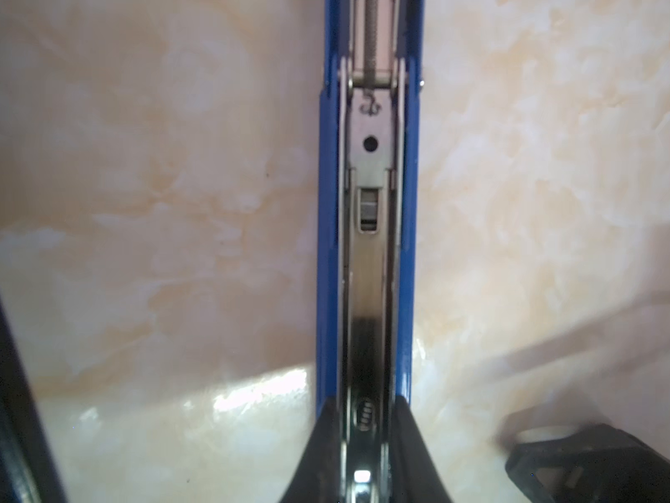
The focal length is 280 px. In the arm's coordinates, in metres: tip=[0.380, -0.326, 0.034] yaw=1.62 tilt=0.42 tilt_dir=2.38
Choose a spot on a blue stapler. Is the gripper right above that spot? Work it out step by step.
Blue stapler: pixel (367, 462)
Where the gripper would land: (361, 414)
Gap right in the picture ≈ -0.002 m
Gap up in the picture ≈ -0.006 m
Picture right, in the arm's axes = (cos(yaw), sin(yaw)) = (cos(1.62), sin(1.62)) = (-0.049, 0.999)
Picture up, in the arm's axes = (-sin(yaw), cos(yaw)) = (-0.999, -0.049)
Move = gap right · picture right + gap up · picture up = -0.002 · (-0.049, 0.999) + (-0.006) · (-0.999, -0.049) = (0.006, -0.002) m
New position = tip + move = (0.380, -0.326) + (0.006, -0.002) = (0.386, -0.328) m
Length of the move = √(0.006² + (-0.002)²) = 0.006 m
Lined up (within 0.02 m)? 0.006 < 0.02, so yes
